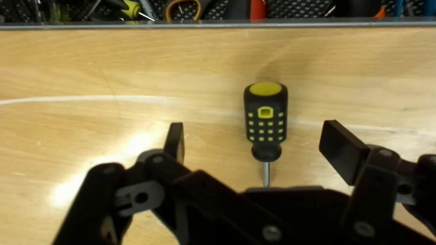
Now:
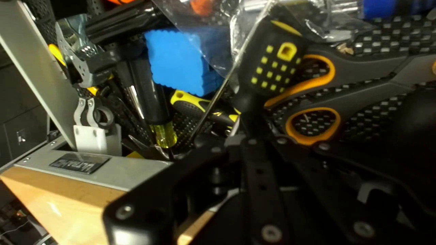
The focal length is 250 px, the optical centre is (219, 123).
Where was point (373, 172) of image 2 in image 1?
on the gripper
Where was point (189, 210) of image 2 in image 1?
on the gripper
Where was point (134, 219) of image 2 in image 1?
on the gripper
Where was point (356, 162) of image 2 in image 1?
on the gripper
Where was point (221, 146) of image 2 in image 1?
on the gripper
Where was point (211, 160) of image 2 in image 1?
on the gripper
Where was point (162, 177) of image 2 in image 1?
on the gripper
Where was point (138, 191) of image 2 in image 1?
on the gripper
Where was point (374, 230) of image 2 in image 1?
on the gripper
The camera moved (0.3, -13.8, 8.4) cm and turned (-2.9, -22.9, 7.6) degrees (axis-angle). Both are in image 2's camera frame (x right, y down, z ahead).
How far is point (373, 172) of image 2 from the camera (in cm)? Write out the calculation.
In image 1: it moves with the camera, so can't triangulate
Depth ≈ 10.6 cm
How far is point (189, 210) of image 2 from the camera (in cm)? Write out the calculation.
In image 1: it moves with the camera, so can't triangulate
Depth ≈ 8.7 cm
